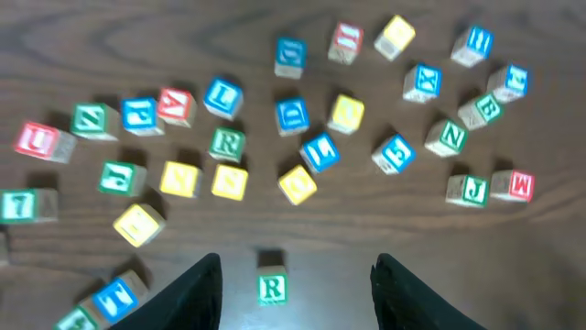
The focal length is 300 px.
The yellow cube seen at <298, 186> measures 3.2 cm across.
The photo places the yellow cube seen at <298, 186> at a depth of 30.7 cm.
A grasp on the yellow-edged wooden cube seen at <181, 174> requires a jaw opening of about 3.6 cm.
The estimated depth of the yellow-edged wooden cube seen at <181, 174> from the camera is 29.2 cm.
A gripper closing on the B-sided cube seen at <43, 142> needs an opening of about 3.0 cm.
